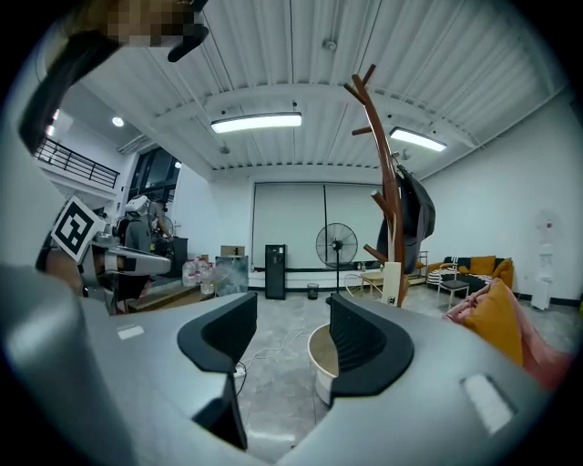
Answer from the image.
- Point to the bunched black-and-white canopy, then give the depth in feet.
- I don't see any bunched black-and-white canopy in this image.
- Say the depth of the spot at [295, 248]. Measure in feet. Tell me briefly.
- About 9.9 feet.
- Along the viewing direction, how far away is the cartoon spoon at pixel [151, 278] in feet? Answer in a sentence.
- I don't see any cartoon spoon in this image.
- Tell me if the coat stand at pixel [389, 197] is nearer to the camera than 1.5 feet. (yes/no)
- yes
